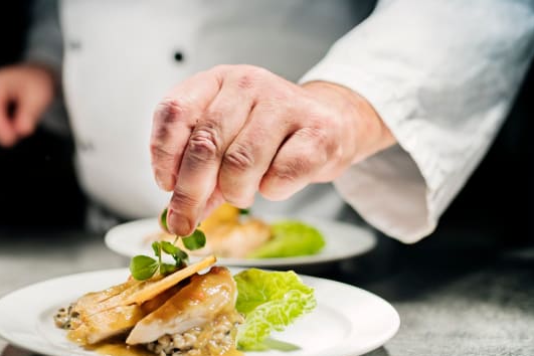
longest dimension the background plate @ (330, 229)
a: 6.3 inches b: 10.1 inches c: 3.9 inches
b

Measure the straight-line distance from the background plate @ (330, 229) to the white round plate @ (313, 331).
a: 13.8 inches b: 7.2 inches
a

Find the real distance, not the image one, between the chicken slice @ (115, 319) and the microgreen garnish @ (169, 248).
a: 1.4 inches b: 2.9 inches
b

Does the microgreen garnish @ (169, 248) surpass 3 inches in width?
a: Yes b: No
b

